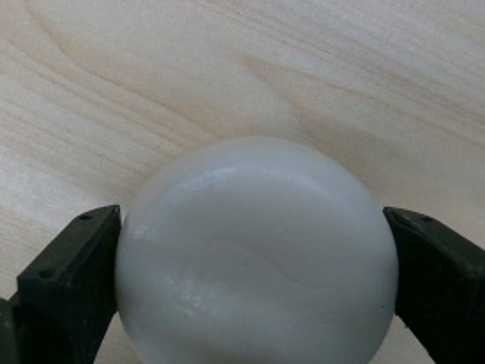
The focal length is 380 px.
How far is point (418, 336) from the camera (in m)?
0.08
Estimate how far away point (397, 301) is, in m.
0.09
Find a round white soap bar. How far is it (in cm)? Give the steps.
Location: (256, 264)
Endpoints: (117, 275), (395, 275)
Size in pixels = 395 − 117 = 278 px
True size ≈ 6.0 cm
Distance = focal length × true size / size in pixels = 380 × 6.0 / 278 = 8.2 cm
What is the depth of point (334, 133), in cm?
11.6
